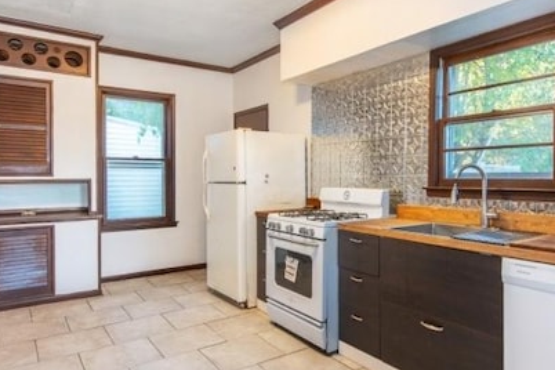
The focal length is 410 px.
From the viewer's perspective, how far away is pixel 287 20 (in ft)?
12.3

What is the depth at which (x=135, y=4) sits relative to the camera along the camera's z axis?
11.9ft

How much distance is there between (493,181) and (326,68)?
1.62 m

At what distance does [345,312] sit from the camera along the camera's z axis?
9.07ft

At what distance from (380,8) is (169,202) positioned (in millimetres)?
3512

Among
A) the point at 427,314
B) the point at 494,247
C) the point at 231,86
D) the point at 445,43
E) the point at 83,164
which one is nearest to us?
the point at 494,247

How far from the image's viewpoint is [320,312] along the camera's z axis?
2.83 metres

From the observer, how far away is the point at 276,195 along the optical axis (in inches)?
157

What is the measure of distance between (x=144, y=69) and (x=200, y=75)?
2.29 ft

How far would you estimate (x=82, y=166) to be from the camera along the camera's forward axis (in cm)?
443

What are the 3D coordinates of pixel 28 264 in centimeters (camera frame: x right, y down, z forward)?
(-229, 73, 407)

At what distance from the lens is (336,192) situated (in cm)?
353

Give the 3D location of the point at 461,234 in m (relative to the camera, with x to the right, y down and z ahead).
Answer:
(1.04, 0.28, 2.24)

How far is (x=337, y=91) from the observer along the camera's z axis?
12.4 feet

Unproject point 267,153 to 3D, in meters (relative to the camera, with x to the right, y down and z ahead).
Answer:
(-0.08, -0.29, 3.91)

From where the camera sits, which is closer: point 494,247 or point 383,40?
point 494,247

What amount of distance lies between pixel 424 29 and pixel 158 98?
140 inches

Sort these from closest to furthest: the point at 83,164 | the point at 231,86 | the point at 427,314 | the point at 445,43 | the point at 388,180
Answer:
1. the point at 427,314
2. the point at 445,43
3. the point at 388,180
4. the point at 83,164
5. the point at 231,86

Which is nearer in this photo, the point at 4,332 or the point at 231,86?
the point at 4,332

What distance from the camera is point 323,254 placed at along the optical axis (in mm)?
2824

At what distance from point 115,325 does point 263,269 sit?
50.2 inches

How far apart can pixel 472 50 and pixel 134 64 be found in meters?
3.82

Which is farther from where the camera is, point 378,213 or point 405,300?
point 378,213
